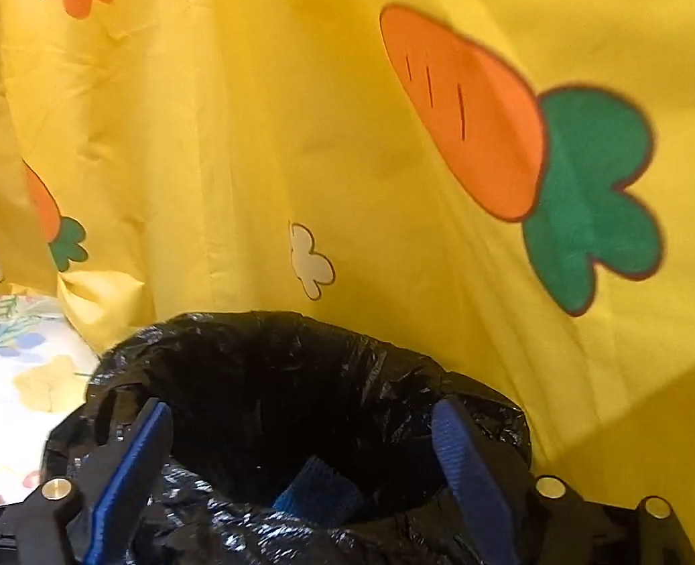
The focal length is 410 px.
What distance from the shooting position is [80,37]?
10.14 inches

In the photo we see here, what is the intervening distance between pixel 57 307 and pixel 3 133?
0.744 ft

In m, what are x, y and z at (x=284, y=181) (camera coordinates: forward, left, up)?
(0.311, 0.047, 0.078)

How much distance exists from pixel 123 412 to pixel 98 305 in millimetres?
211

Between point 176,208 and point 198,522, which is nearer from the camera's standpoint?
point 198,522

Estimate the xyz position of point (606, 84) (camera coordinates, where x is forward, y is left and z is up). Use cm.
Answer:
(7.0, -5.8, 4.3)

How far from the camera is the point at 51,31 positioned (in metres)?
0.240

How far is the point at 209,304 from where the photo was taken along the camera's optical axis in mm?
394

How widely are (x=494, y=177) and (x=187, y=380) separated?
0.245 m

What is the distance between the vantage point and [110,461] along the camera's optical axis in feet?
0.245

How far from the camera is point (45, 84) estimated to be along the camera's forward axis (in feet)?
0.858

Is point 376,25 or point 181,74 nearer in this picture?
point 376,25

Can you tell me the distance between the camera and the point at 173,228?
370 millimetres

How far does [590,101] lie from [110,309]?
0.398 metres

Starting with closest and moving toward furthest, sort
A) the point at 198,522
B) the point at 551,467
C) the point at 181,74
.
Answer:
the point at 198,522 → the point at 551,467 → the point at 181,74

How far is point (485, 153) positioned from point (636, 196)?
0.059 metres

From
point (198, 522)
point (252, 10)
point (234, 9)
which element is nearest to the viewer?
point (198, 522)

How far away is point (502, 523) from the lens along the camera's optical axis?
6.9cm

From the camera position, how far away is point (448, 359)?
1.003 feet

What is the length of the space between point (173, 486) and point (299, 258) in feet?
0.716

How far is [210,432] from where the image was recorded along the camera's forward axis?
29.0 cm

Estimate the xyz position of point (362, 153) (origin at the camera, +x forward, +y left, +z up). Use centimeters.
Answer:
(27.3, -1.1, 8.8)

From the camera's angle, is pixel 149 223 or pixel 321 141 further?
pixel 149 223
